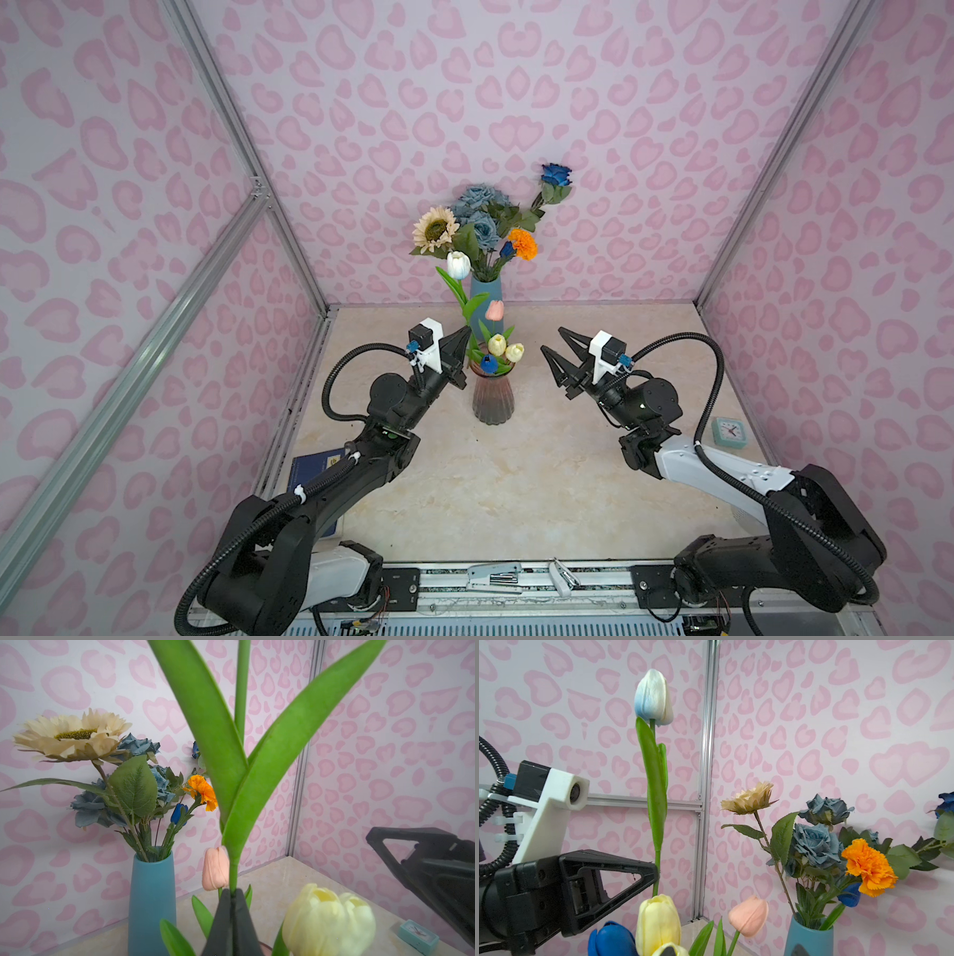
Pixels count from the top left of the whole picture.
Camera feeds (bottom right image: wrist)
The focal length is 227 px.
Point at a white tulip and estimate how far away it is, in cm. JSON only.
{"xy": [653, 697], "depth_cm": 19.6}
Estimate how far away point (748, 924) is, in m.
0.235
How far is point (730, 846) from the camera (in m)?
0.775
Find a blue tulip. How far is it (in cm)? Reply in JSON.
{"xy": [611, 955], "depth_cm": 16.3}
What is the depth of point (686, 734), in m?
0.798
